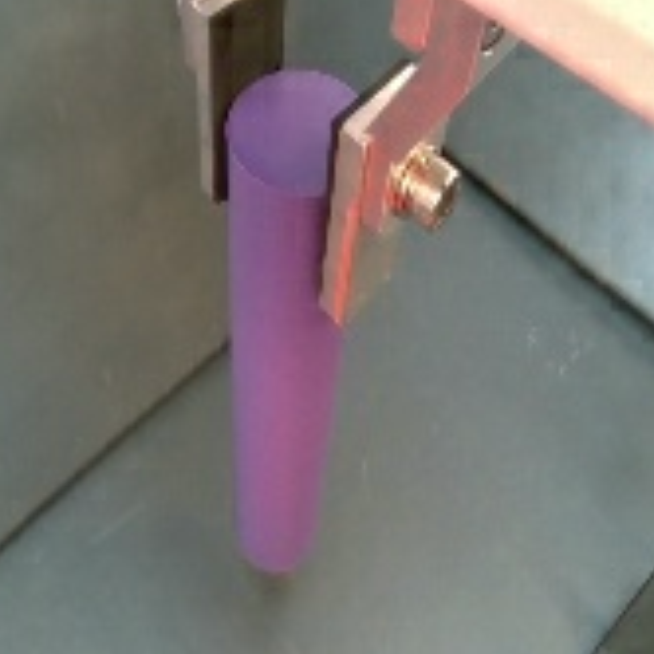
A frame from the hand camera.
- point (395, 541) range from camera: 12 inches
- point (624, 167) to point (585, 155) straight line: 1 inch
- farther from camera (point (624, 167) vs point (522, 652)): point (624, 167)
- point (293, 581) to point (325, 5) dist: 10 inches
